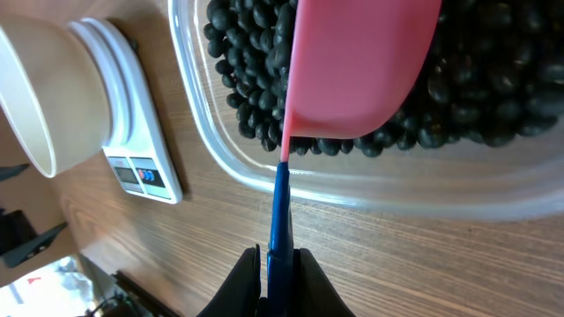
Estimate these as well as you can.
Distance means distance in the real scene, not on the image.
Straight-line distance, the spot at x=381, y=138 to the spot at x=462, y=287: 11.7 cm.
The picture puts the spot at x=181, y=44 at a depth of 25.1 cm.
The camera sees the spot at x=56, y=269 at a depth of 178.4 cm.
Looking at the spot at x=381, y=138 and the spot at x=462, y=287, the one further back is the spot at x=462, y=287.
Out of the spot at x=326, y=237 and the spot at x=182, y=143, closest to the camera is the spot at x=326, y=237.
Taking depth into account, the spot at x=182, y=143 and the spot at x=326, y=237 are 18.4 cm apart.
